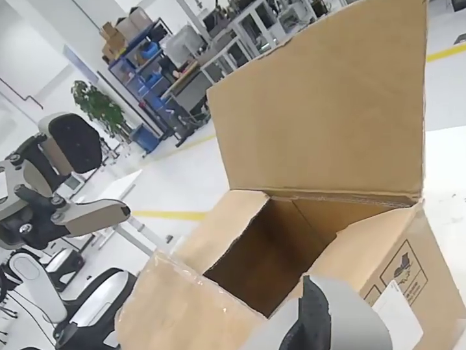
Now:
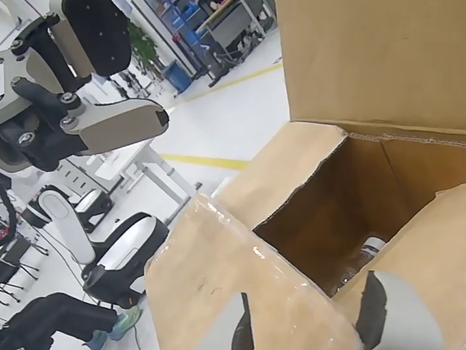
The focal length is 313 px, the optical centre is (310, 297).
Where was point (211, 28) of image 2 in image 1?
[175, 94]
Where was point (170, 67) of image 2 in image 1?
[137, 130]
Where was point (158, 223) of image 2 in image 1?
[130, 276]
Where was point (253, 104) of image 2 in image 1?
[218, 160]
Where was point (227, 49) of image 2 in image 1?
[191, 112]
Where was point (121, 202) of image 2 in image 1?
[93, 259]
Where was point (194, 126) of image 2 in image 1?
[163, 184]
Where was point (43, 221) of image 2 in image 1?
[13, 283]
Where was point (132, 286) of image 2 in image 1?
[106, 341]
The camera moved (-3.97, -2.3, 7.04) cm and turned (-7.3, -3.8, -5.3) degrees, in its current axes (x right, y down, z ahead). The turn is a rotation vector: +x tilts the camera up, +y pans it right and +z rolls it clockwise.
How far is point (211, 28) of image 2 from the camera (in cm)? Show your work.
Match in image 1: (175, 94)
Lens distortion: too large to triangulate
Depth by eye ≈ 424.2 cm
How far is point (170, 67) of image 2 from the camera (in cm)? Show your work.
Match in image 1: (137, 130)
Lens distortion: too large to triangulate
Depth by eye ≈ 534.7 cm
